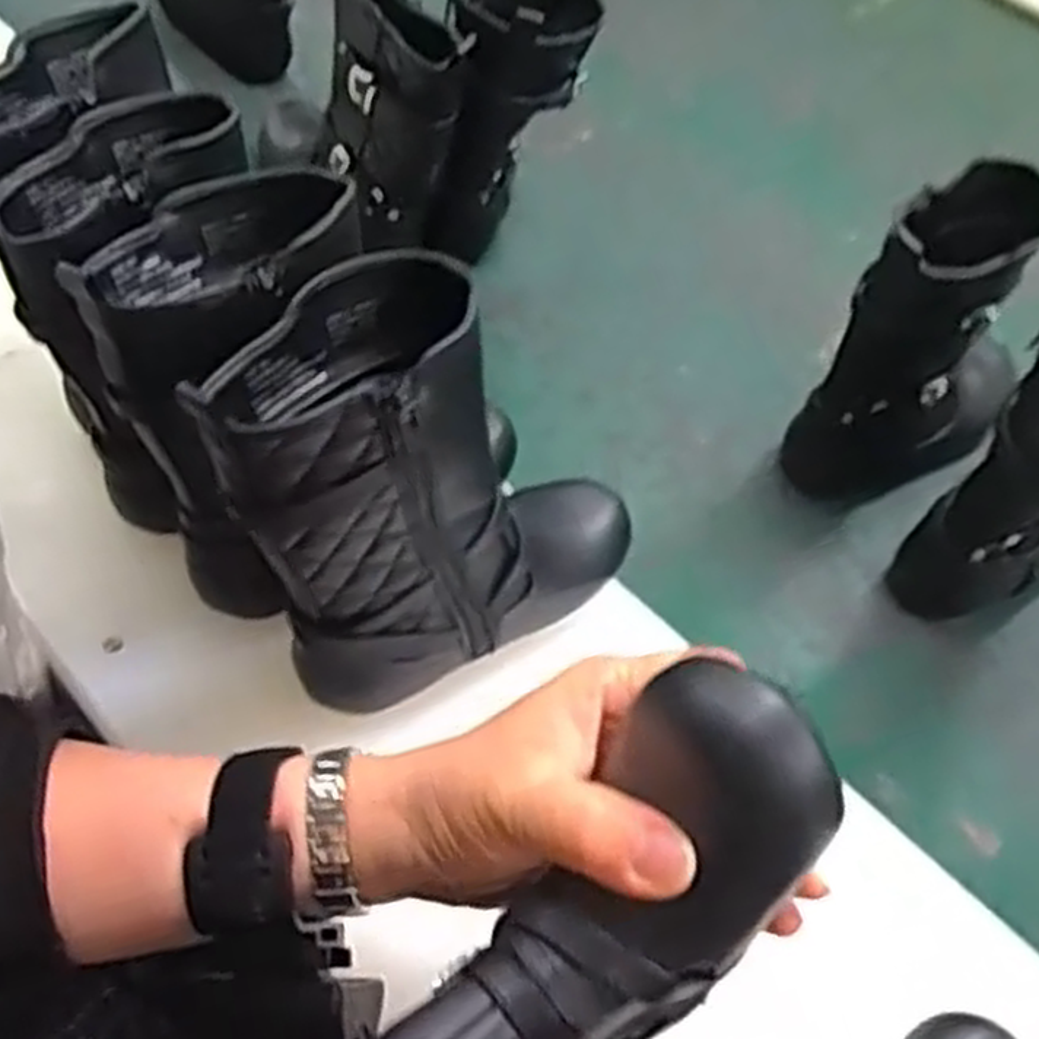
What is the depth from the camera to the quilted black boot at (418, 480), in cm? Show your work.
Edge pixels: (310, 281), (497, 649)
True span parallel to the image plane ≈ 16.6 cm
Span in the image = √((497 − 310)² + (649 − 281)²) = 413 px
Focal length ≈ 1130 px
Depth = focal length × true span / span in the image = 1130 × 16.6 / 413 = 45.4 cm
